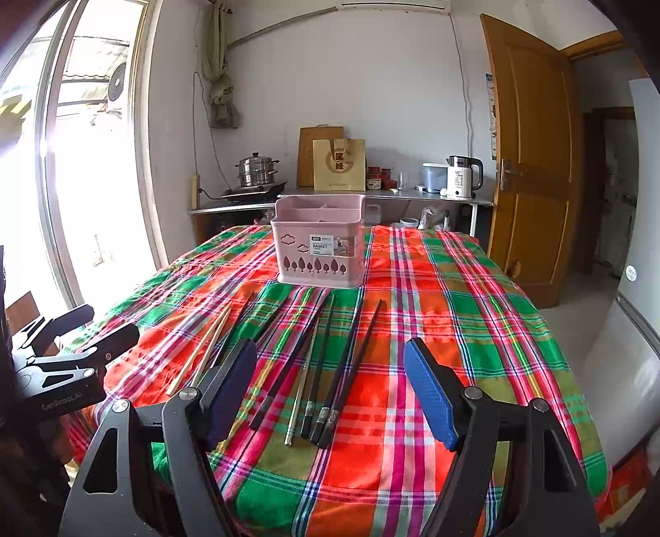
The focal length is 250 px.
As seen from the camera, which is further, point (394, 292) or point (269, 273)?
point (269, 273)

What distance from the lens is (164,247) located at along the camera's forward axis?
131.5cm

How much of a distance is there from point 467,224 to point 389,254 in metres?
1.169

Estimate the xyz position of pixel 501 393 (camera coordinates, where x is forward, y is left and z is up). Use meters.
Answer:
(0.193, -0.176, -0.118)

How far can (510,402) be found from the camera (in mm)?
181

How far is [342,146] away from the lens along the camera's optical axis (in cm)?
134.9

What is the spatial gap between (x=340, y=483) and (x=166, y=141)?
170.4cm

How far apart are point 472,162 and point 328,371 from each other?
52.37 inches

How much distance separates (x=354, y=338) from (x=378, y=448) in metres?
0.145

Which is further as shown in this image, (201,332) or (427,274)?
(427,274)

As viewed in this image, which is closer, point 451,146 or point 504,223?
point 504,223

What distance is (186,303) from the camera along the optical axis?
384 mm

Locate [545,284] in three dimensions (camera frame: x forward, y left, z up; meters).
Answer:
(1.305, -1.542, -0.052)

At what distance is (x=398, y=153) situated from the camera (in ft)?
5.036

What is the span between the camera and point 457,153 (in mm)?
1438

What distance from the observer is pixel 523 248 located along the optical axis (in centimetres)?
122.3

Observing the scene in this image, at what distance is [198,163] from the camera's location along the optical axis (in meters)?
1.444

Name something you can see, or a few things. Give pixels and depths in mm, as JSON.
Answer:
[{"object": "pink utensil basket", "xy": [321, 243], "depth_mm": 395}, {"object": "kettle", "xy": [463, 177], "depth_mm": 1117}, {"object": "plaid tablecloth", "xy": [432, 314], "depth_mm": 329}, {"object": "wooden door", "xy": [532, 165], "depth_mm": 994}, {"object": "counter", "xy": [379, 194], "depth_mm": 1330}]
